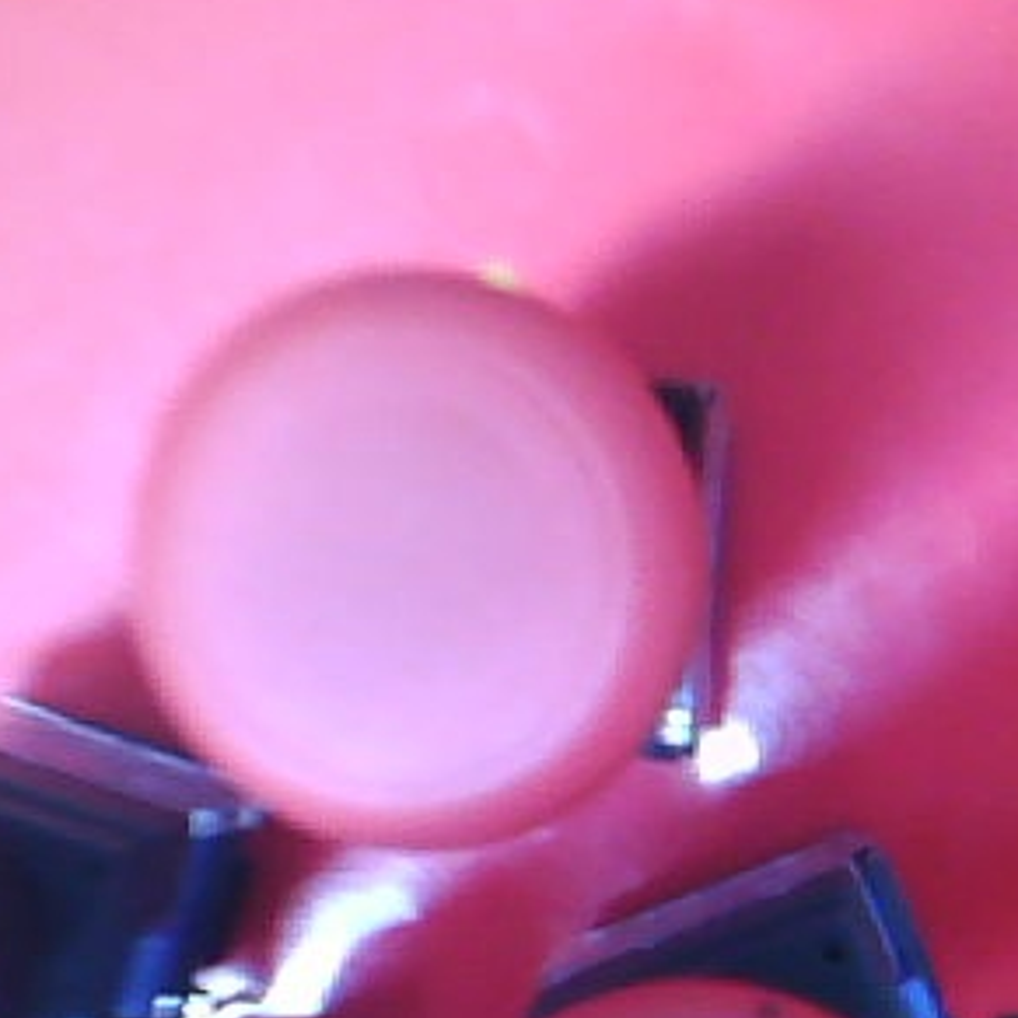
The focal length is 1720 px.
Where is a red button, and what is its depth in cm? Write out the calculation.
Location: (421, 554)
Endpoints: (292, 818), (547, 308)
Size in pixels = √((547 - 292)² + (818 - 308)²) = 570 px
Actual size ≈ 3.9 cm
Depth = focal length · actual size / size in pixels = 1720 · 3.9 / 570 = 11.8 cm
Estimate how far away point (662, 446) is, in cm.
11.5
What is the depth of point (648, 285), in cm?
18.5
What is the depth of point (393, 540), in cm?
11.4
